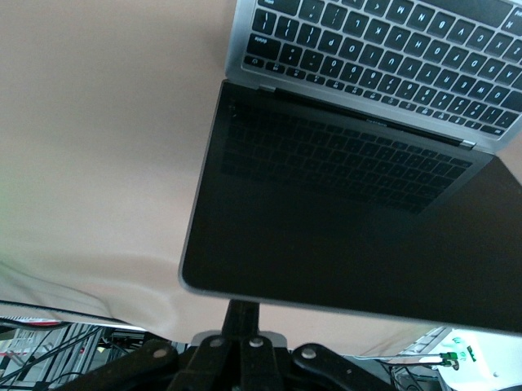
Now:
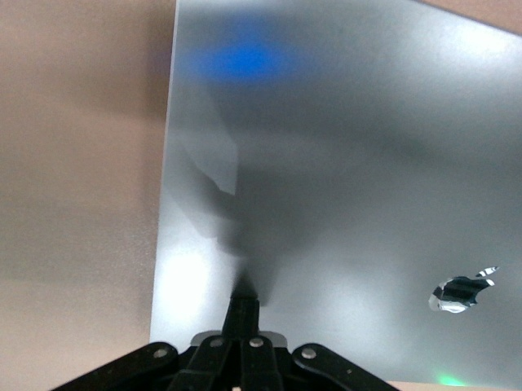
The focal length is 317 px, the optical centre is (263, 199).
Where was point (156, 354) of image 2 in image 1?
on the gripper
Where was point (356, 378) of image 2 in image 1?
on the gripper
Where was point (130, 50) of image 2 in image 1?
out of view
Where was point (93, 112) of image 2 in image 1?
out of view
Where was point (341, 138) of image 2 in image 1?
out of view
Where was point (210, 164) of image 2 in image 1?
out of view
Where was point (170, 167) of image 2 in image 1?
out of view
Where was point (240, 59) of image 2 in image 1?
out of view
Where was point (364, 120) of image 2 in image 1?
out of view
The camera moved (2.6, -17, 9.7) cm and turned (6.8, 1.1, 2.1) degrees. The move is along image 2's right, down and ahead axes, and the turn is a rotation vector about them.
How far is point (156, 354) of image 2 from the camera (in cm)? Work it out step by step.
In image 1: it moves with the camera, so can't triangulate
Depth by eye ≈ 10.7 cm
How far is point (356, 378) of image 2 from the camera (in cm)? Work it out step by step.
In image 1: it moves with the camera, so can't triangulate
Depth by eye ≈ 9.6 cm
